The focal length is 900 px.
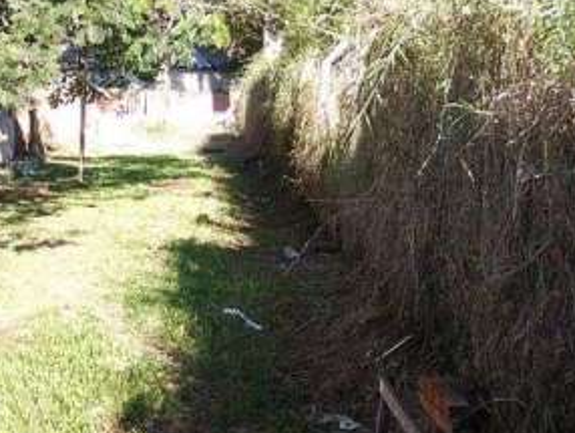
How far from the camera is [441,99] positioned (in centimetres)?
439

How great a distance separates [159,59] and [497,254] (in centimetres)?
511

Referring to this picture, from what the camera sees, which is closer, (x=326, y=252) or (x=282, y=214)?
(x=326, y=252)

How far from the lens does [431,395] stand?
12.1ft

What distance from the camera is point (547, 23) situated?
3.20 m

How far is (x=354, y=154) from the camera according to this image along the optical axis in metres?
6.61

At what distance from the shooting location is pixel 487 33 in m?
3.86

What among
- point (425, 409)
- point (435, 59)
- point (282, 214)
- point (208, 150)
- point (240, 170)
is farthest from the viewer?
point (208, 150)

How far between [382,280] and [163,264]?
12.6 feet

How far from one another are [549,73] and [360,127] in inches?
127

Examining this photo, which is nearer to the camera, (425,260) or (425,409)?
(425,409)

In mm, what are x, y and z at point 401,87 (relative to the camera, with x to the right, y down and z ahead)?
(626, -710, 5183)

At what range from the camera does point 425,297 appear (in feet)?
15.7

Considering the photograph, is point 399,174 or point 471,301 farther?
point 399,174

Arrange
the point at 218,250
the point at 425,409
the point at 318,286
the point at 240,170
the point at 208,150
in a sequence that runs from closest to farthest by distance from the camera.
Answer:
1. the point at 425,409
2. the point at 318,286
3. the point at 218,250
4. the point at 240,170
5. the point at 208,150

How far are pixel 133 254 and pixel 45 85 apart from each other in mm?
3005

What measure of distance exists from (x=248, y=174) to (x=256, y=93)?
5.50 ft

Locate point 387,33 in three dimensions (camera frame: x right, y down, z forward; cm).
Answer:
(57, -105, 541)

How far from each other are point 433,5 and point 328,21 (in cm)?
393

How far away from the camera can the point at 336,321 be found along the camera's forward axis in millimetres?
6217

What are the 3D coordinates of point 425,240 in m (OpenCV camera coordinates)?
(0.70, 0.13, 4.66)

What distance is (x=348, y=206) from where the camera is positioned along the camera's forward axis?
271 inches

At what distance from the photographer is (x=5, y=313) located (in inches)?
277
